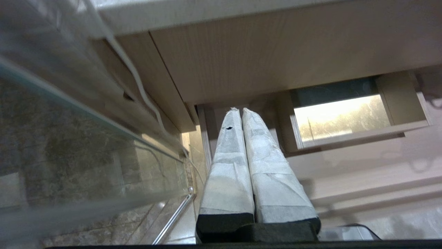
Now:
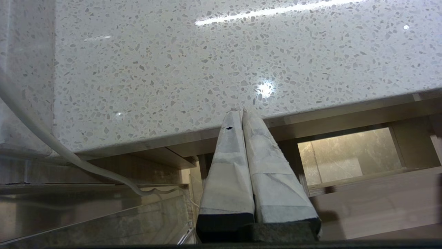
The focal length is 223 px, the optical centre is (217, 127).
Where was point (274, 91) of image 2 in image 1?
out of view
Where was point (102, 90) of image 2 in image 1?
out of view
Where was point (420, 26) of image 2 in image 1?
out of view
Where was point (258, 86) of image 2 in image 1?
out of view
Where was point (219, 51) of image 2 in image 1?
out of view
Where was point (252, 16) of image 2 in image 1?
out of view
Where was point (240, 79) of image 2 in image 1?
out of view
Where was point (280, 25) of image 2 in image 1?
out of view
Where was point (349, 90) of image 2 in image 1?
out of view
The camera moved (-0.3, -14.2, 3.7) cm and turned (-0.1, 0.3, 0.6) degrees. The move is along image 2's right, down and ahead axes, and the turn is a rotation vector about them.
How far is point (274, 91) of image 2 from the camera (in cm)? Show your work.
Same point in image 1: out of view, so can't triangulate
Estimated depth ≈ 17.0 cm
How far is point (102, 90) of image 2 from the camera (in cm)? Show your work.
Same point in image 1: out of view, so can't triangulate
Estimated depth ≈ 17.4 cm
